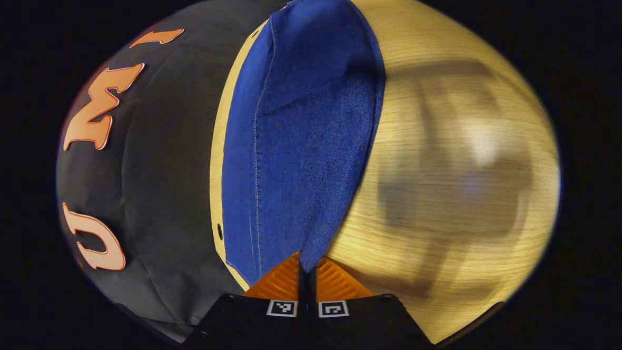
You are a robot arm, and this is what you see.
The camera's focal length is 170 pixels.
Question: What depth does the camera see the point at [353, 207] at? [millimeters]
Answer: Approx. 115 millimeters

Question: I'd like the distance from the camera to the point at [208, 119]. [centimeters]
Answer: Approx. 53.8 centimeters

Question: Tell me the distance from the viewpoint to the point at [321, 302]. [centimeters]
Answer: Approx. 6.2 centimeters

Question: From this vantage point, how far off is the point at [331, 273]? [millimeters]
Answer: Approx. 99 millimeters

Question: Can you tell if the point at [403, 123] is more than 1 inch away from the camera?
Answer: Yes

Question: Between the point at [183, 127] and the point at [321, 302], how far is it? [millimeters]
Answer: Approx. 671 millimeters

